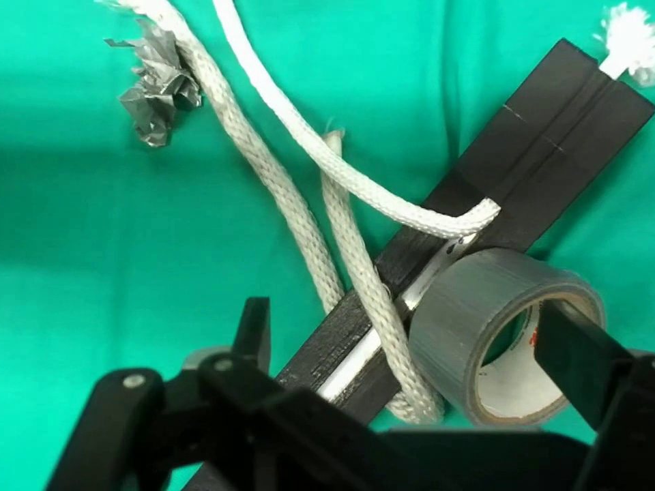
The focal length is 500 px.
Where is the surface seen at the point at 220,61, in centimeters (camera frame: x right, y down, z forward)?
(-8.0, -13.7, 36.9)

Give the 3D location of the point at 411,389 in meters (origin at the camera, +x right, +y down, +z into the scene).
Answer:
(0.051, 0.087, 0.305)

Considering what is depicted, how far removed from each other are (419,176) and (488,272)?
0.095 metres

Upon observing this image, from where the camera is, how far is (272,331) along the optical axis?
366mm

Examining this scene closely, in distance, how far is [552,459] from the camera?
0.292 ft

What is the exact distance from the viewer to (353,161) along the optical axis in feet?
1.154

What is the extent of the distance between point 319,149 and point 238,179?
78mm

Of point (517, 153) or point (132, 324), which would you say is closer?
point (517, 153)

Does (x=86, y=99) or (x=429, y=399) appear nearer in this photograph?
(x=429, y=399)

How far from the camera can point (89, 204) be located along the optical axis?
15.54 inches

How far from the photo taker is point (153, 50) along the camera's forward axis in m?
0.343

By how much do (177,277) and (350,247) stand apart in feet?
0.474

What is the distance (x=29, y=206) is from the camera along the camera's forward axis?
40.6cm

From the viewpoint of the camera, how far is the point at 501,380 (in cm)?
30.8

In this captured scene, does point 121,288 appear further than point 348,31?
Yes

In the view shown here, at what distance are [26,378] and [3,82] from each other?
0.808ft

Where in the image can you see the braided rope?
(379,307)

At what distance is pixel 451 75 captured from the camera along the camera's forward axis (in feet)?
1.104
